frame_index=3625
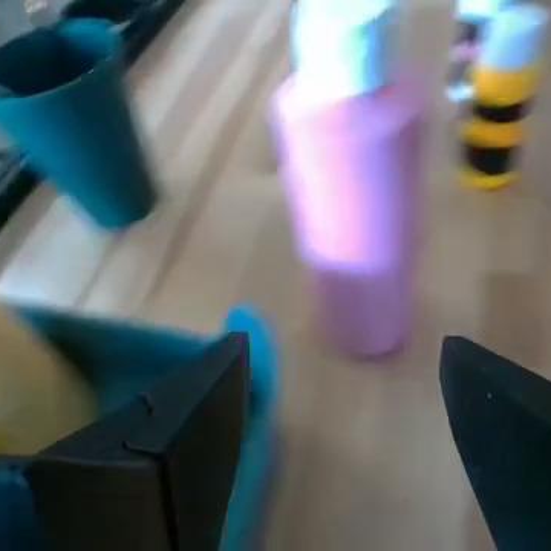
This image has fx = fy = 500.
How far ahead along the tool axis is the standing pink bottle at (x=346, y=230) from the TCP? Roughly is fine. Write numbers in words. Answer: three inches
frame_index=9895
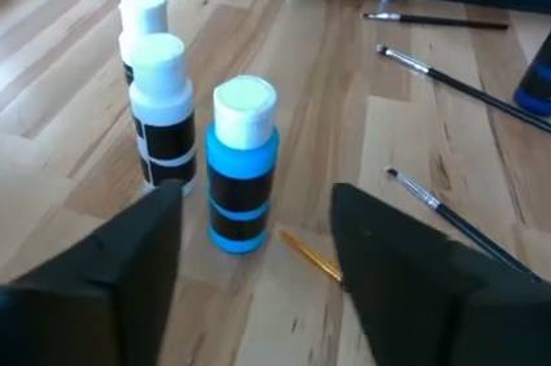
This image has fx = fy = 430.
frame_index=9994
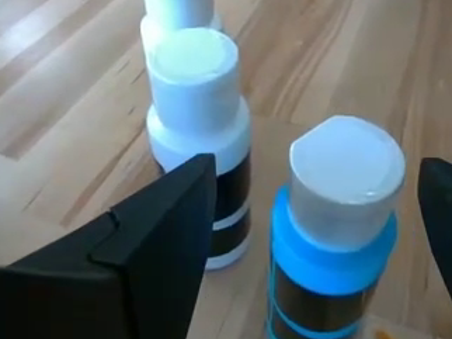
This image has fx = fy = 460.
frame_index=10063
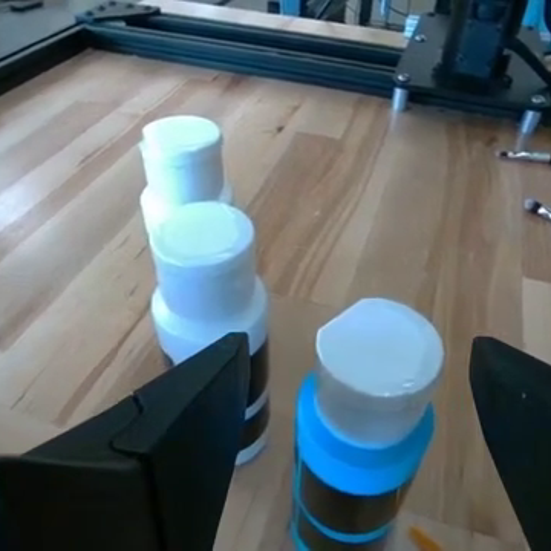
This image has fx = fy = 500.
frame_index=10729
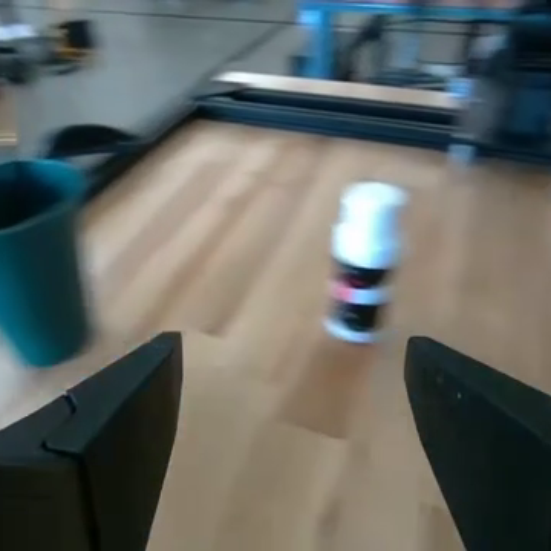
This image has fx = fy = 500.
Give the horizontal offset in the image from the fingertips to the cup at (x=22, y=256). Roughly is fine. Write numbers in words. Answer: left by five inches
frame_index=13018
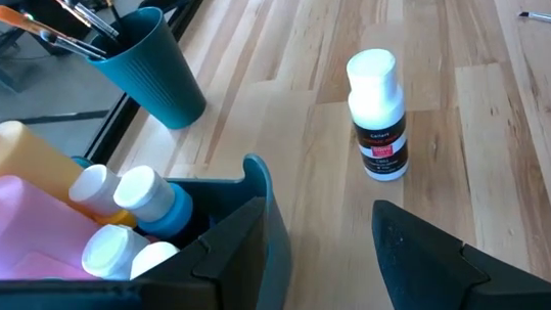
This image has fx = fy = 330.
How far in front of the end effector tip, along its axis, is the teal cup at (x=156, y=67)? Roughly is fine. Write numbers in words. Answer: nine inches
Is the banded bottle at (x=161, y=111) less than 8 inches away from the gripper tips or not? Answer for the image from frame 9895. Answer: yes
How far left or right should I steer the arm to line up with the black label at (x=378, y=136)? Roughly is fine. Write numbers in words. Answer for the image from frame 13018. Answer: right by two inches
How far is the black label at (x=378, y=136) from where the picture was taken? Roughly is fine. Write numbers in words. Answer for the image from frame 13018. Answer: eight inches
